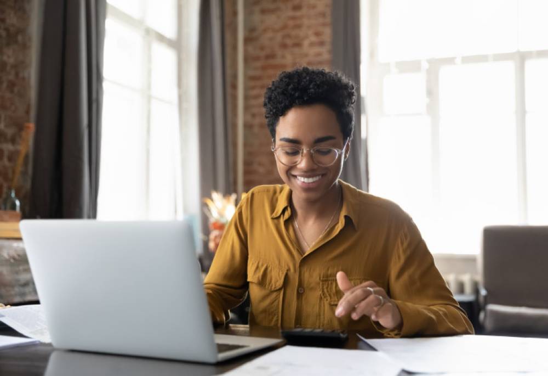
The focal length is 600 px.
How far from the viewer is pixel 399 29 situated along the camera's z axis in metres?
5.05

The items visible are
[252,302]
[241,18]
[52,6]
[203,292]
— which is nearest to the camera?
[203,292]

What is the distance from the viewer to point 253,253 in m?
1.68

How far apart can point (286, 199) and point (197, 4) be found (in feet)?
11.8

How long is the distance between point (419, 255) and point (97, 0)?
258 centimetres

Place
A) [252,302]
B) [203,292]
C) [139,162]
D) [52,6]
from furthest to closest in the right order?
[139,162] > [52,6] > [252,302] > [203,292]

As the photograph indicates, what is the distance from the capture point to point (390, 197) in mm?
4977

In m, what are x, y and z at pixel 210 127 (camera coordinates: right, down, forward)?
(-0.51, -0.48, 4.77)

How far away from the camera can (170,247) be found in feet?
3.09

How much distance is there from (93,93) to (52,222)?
2342 mm

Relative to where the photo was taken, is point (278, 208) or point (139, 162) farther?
point (139, 162)

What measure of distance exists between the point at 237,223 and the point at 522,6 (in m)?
3.95

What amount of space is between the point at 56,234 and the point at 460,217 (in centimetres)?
418

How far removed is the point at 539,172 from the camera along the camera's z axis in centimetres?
466

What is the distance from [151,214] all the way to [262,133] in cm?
144

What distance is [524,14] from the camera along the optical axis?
15.5 ft

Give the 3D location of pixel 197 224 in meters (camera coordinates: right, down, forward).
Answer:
(-0.60, 0.28, 4.71)

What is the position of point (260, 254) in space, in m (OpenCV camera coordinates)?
(-0.04, 0.18, 1.67)

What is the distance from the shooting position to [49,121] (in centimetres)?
304

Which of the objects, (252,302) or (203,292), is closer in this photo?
(203,292)

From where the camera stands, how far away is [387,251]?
1.59 m

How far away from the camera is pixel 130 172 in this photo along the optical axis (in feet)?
13.4

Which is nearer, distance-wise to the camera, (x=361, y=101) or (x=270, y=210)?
(x=270, y=210)
